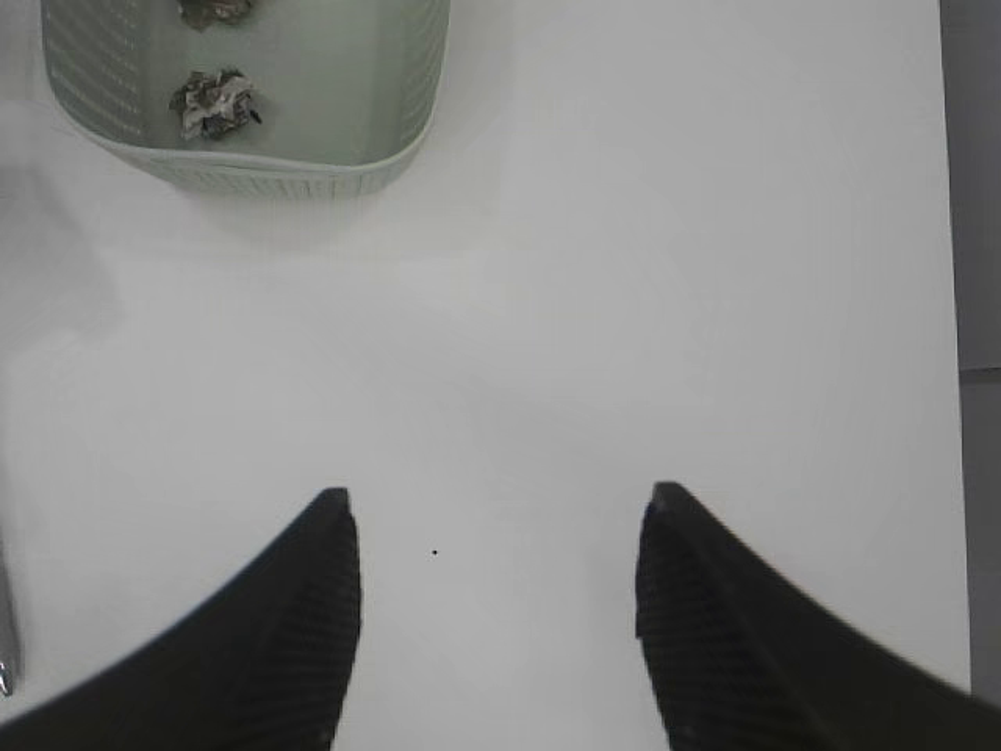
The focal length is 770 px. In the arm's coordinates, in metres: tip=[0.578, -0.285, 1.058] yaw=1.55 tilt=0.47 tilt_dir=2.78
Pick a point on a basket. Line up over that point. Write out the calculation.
Basket: at (346, 71)
Going straight down, the gripper lands at: (399, 401)
Gap right in the picture ≈ -0.025 m
Gap up in the picture ≈ 0.171 m
Picture right, in the arm's axes = (cos(yaw), sin(yaw)) = (cos(1.55), sin(1.55)) = (0.021, 1.000)
Picture up, in the arm's axes = (-sin(yaw), cos(yaw)) = (-1.000, 0.021)
Move = gap right × picture right + gap up × picture up = -0.025 × (0.021, 1.000) + 0.171 × (-1.000, 0.021) = (-0.172, -0.021) m
New position = tip + move = (0.578, -0.285) + (-0.172, -0.021) = (0.406, -0.306) m
Distance to move = √((-0.172)² + (-0.021)²) = 0.173 m
Lined up to begin with (within 0.02 m)? 0.173 ≥ 0.02, so no
